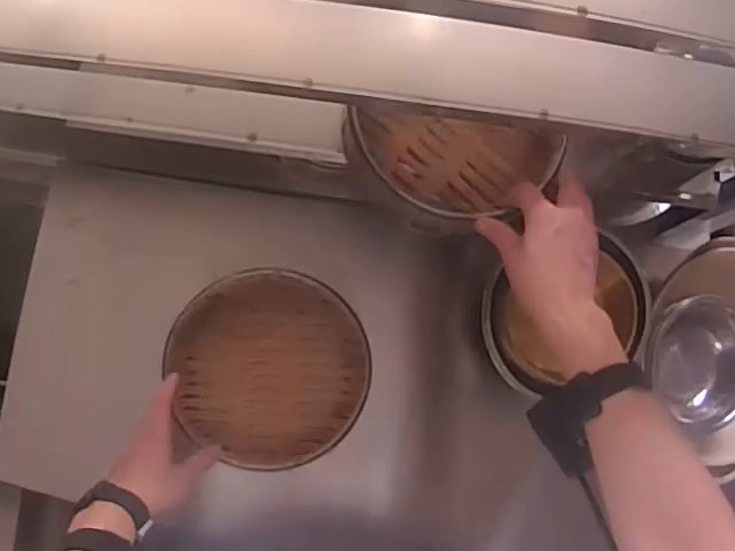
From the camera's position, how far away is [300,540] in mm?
1332

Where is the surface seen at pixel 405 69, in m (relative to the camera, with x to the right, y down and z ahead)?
(0.033, -0.165, 0.553)

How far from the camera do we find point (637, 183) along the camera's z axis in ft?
2.49

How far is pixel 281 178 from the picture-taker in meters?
0.86

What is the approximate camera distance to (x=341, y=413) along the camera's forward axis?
2.510ft

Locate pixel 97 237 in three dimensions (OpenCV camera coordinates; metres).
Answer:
(-0.318, -0.039, 0.792)

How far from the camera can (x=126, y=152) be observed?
81.7 cm

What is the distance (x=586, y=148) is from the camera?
0.71 meters

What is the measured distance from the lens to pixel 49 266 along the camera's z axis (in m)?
0.77

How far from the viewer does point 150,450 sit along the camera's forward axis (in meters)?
0.61

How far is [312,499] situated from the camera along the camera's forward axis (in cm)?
126.4
